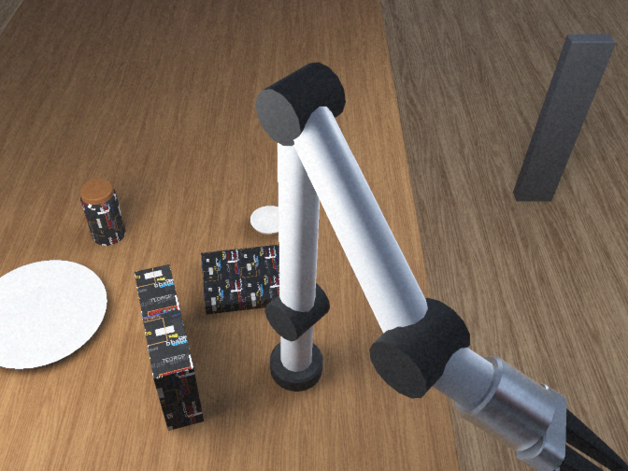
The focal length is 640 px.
The box at (168, 348) closer than the jar at (102, 211)?
=> yes
please estimate depth for the book at (240, 278)
Tell me briefly.
=> The depth is 122 cm.
300 cm: is the bowl at (265, 220) farther than that from the camera?
=> no
the camera and the spot at pixel (20, 363) less than 240 cm apart?
=> yes
Please tell me the depth of the spot at pixel (280, 366) as seen from the camera. Tell me briefly.
=> Roughly 107 cm.
